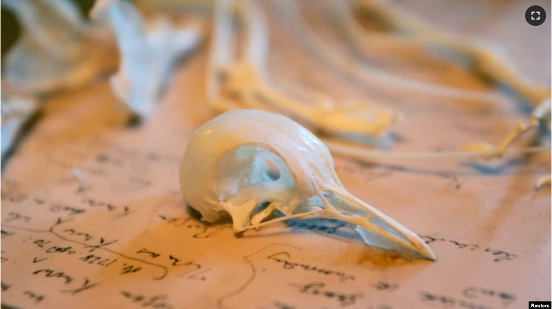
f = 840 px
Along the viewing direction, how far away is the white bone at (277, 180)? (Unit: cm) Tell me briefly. Somewhere near 15.5 centimeters.
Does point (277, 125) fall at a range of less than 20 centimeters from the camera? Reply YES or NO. YES
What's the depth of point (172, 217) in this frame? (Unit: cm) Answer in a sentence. Point (172, 217) sits about 16.2 centimeters away.
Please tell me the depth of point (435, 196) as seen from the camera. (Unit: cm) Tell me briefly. 16.8 centimeters or so.
